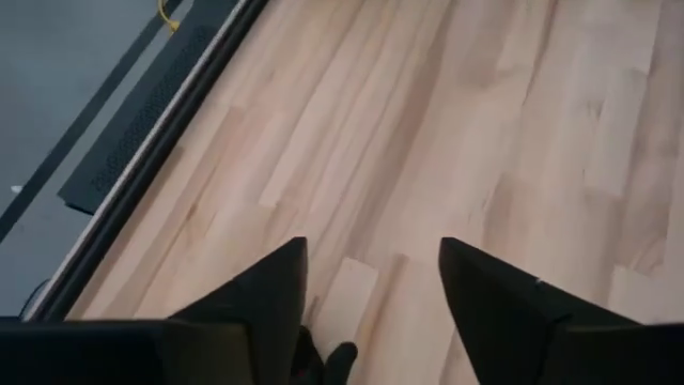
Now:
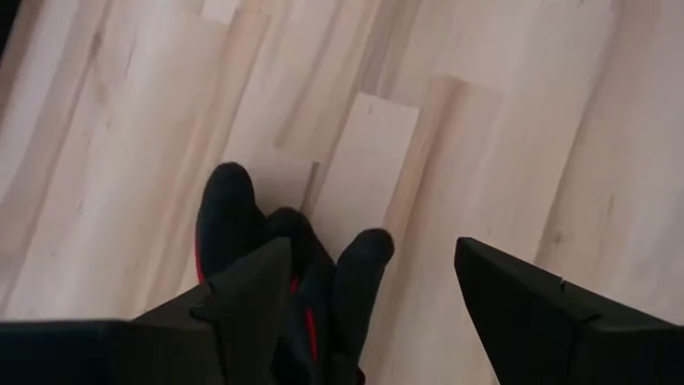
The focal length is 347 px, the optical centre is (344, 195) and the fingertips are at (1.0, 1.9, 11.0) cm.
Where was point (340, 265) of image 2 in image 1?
[327, 366]
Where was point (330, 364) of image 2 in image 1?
out of view
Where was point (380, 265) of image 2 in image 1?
[349, 363]
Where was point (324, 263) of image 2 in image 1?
[317, 362]
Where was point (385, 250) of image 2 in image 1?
[352, 355]
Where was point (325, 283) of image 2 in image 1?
[318, 377]
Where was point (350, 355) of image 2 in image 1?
out of view
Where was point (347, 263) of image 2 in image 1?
[331, 364]
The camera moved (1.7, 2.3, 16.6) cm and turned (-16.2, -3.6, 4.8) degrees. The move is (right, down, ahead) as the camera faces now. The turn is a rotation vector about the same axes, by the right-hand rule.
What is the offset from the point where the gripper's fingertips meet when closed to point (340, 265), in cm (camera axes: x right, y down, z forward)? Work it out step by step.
Same point in image 1: (327, 366)
Lens distortion: small
Corrected for the turn = (327, 366) rotated by (16.2, 3.6, -4.8) degrees = (359, 256)
Shift in x = 359 - 340 = 19 px
Pixels from centre = 359 - 344 = 15 px
Depth = (focal length × move right - pixels from centre × move ahead) / shift = (347 × 1.7 - 15 × 16.6) / 19 = (589.9 - 249) / 19 = 340.9 / 19 = 17.9 cm
Right of the camera = (x - centre x) × depth / focal length = (340 - 344) × 17.9 / 347 = -0.2 cm
Down from the camera = (y - centre y) × depth / focal length = (265 - 195) × 17.9 / 347 = 3.6 cm
Offset = (right, down, depth) - fingertips = (-0.2, 3.6, 17.9) - (1.0, 1.9, 11.0) = (-1.2, 1.7, 6.9) cm
Between the fingers? no
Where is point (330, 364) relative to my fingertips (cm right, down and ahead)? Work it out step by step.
Same point in image 1: out of view, so can't triangulate
Estimated depth ≈ 16.7 cm
Right of the camera = (x - centre x) × depth / focal length = (330 - 344) × 16.7 / 347 = -0.7 cm
Down from the camera = (y - centre y) × depth / focal length = (364 - 195) × 16.7 / 347 = 8.1 cm
Offset = (right, down, depth) - fingertips = (-0.7, 8.1, 16.7) - (1.0, 1.9, 11.0) = (-1.7, 6.2, 5.7) cm
Between the fingers? no
